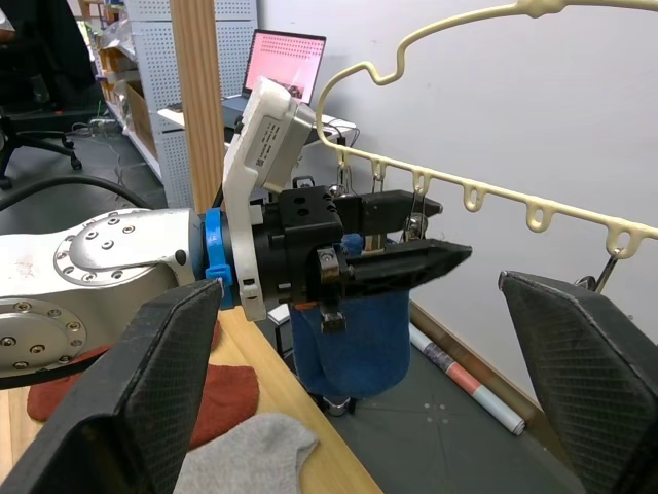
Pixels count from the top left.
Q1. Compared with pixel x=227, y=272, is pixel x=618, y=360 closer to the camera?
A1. Yep.

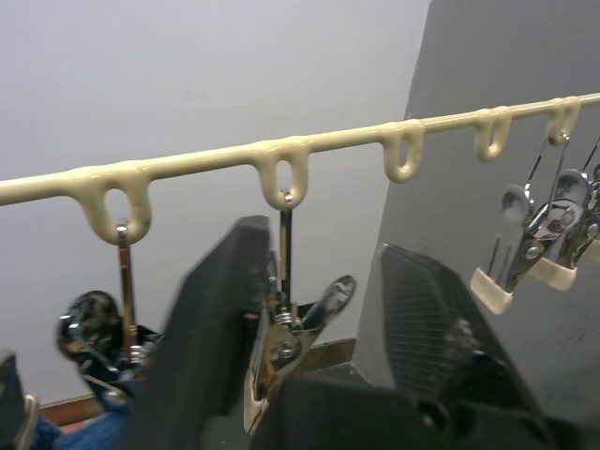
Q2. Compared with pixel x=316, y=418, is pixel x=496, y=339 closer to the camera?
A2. Nope.

